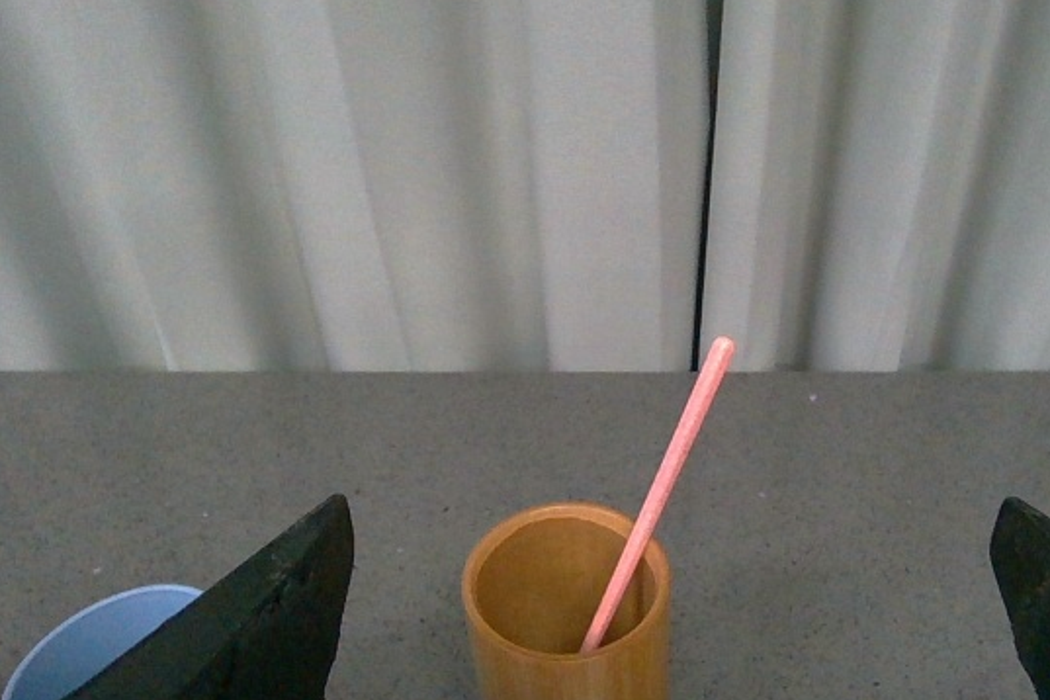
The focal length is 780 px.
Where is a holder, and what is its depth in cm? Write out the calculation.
Pixel: (564, 657)
Opposite edges: (474, 653), (667, 653)
Size in the image = 667 - 474 = 193 px
Physical size ≈ 7.4 cm
Depth = focal length · physical size / size in the image = 780 · 7.4 / 193 = 29.9 cm
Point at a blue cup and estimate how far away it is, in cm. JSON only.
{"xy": [77, 650], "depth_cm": 32.3}
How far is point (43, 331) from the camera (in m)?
0.69
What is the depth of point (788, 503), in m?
0.53
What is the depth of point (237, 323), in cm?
67.8
